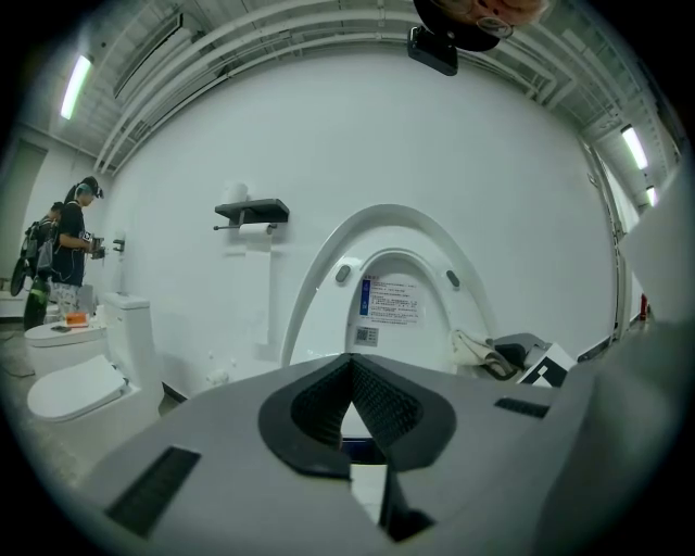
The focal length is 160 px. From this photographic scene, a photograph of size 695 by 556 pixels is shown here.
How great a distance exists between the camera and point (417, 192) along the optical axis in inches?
20.46

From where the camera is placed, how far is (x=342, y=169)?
546 mm

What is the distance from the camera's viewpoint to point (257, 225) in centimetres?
47.3

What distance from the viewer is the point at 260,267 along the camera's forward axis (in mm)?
507

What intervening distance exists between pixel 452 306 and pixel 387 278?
149 millimetres

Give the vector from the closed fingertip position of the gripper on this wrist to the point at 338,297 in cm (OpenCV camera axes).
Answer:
(-2.7, -1.7, 18.5)

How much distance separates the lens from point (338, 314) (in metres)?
0.28

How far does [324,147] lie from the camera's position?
558 millimetres

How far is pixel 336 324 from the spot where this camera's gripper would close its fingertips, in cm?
16.8

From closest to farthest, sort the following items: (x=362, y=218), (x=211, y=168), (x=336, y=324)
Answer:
(x=336, y=324)
(x=362, y=218)
(x=211, y=168)

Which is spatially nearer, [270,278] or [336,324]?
[336,324]

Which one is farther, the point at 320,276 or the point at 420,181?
the point at 420,181

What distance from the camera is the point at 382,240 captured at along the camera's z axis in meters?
0.39

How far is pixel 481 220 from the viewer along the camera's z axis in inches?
19.51

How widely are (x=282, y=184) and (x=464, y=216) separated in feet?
2.28

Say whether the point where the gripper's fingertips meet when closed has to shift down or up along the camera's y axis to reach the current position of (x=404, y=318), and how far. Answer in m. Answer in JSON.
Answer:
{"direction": "down", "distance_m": 0.037}

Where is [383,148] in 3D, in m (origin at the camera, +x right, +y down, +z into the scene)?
(0.138, -0.506, 0.537)

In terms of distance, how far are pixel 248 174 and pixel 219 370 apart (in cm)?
86.9

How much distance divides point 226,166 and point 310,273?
2.645 feet

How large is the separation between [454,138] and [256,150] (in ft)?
2.94

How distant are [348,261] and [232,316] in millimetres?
551

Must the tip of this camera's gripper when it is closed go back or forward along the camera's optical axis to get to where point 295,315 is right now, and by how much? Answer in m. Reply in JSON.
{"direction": "forward", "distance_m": 0.171}

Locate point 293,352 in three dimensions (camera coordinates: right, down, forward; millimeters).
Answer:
(-91, 125, 250)

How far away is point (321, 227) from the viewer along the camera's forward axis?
0.55 m

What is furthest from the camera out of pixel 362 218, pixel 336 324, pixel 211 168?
pixel 211 168

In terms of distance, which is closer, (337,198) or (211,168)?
(337,198)

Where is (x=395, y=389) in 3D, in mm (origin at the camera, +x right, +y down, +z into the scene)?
(22, 52, 65)
